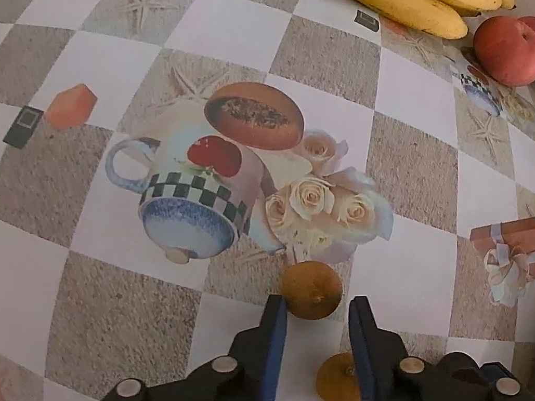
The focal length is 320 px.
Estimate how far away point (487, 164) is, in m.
0.209
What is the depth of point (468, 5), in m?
0.205
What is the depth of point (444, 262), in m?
0.173
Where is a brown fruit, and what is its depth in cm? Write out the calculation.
Location: (313, 289)
Opposite edges: (281, 290), (342, 290)
Span in the image = 342 − 281 = 61 px
True span ≈ 2.5 cm
Depth = focal length × true span ÷ span in the image = 320 × 2.5 ÷ 61 = 13.1 cm
